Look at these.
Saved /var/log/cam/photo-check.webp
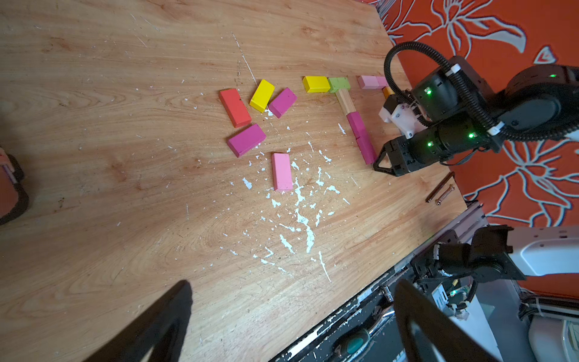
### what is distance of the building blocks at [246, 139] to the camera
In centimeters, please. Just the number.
33.3

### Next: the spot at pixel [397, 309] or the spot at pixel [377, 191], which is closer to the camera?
spot at pixel [397, 309]

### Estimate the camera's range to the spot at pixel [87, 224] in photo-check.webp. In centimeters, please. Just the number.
23.0

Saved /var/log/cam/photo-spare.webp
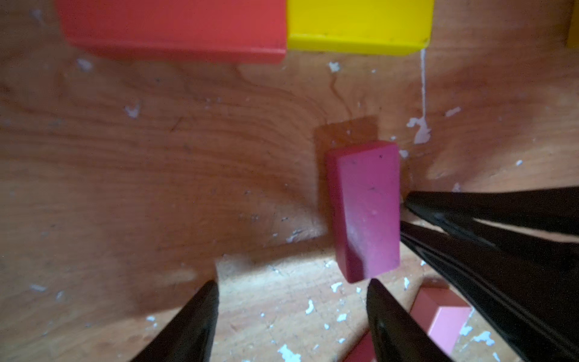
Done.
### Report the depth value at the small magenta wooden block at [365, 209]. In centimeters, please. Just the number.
8.7

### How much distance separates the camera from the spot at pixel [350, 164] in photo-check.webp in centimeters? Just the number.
43.9

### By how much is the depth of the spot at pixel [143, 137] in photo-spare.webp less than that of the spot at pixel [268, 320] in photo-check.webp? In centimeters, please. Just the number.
20.9

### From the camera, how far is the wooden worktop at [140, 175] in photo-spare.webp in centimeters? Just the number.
7.7

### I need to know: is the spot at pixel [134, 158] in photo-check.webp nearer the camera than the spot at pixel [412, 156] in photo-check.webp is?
yes

